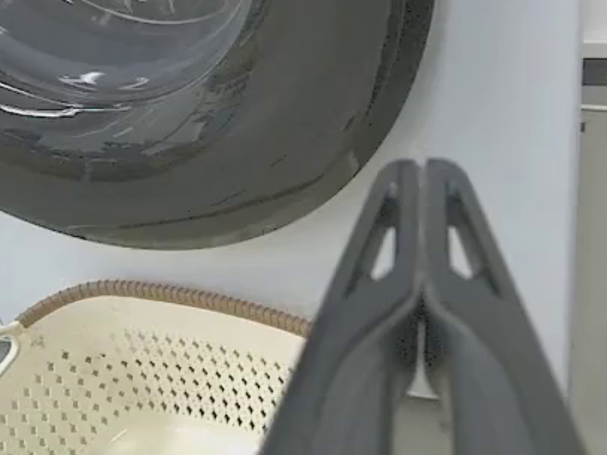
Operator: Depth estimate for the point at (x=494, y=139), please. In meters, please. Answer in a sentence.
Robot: Along the camera's viewing axis, the point at (x=494, y=139) is 0.42 m out.
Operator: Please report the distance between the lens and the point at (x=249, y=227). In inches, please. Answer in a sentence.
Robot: The distance between the lens and the point at (x=249, y=227) is 19 in.
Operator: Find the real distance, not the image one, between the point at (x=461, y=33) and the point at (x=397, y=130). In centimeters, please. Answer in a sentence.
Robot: The estimated distance from the point at (x=397, y=130) to the point at (x=461, y=33) is 8 cm.
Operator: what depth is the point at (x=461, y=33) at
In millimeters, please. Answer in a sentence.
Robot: The estimated depth of the point at (x=461, y=33) from the camera is 380 mm.
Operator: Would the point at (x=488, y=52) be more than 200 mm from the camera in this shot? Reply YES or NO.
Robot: YES
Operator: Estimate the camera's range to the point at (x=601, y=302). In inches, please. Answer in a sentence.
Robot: Measured from the camera, the point at (x=601, y=302) is 27 in away.
